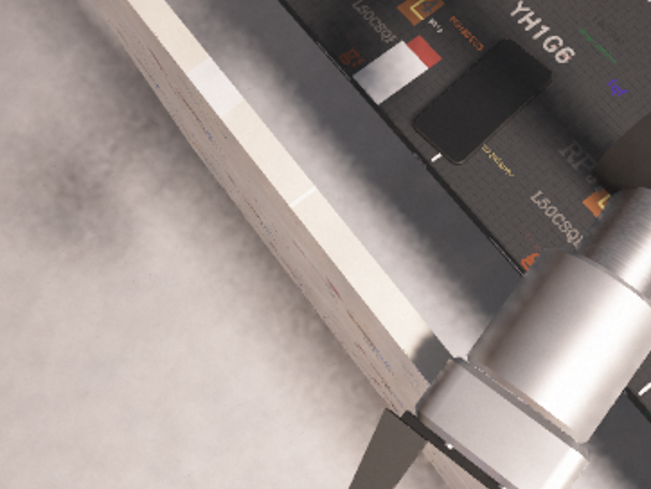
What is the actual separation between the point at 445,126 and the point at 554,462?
532 mm

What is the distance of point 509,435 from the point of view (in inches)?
14.76

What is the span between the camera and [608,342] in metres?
0.356

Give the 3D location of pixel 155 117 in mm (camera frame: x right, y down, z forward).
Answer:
(-380, -285, 1696)

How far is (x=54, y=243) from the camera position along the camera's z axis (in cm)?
163.0

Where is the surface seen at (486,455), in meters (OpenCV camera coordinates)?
(0.081, 0.107, 0.376)

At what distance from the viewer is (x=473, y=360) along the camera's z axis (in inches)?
15.06

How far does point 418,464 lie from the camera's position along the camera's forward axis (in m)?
1.392

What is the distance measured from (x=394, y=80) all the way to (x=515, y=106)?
0.144m

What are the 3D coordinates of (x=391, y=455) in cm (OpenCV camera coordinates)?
(3.5, 11.1, 39.4)

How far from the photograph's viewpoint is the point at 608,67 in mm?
846

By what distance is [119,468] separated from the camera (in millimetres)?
1463

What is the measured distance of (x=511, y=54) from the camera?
0.858 metres

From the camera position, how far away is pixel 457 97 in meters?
0.849
